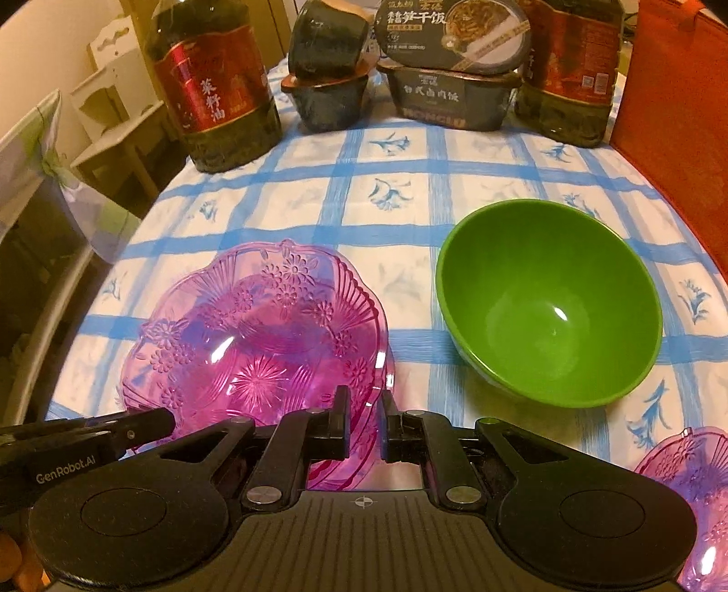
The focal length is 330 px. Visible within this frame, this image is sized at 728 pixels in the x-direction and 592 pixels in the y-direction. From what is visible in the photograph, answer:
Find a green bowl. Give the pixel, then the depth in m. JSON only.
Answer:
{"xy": [546, 301], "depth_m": 0.236}

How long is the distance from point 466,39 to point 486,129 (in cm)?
13.3

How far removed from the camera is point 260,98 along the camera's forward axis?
15.75 inches

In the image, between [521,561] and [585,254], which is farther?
[585,254]

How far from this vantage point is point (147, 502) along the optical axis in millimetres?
47

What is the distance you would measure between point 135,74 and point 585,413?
1.746 meters

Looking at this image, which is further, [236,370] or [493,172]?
[493,172]

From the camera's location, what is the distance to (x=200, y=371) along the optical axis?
0.213 meters

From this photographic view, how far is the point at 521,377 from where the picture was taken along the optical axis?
0.215 m

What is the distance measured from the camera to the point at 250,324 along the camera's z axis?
0.742 feet

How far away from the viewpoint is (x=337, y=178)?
1.237 feet

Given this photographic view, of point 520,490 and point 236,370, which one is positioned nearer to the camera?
point 520,490

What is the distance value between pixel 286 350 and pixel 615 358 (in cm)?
21.9

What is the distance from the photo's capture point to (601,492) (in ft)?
0.162

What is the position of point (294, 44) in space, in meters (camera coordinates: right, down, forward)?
(-0.085, -0.338, 0.320)

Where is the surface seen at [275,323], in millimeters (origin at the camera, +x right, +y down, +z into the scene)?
(-58, 5, 224)

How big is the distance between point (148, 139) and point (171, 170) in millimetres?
289

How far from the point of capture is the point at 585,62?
273 mm
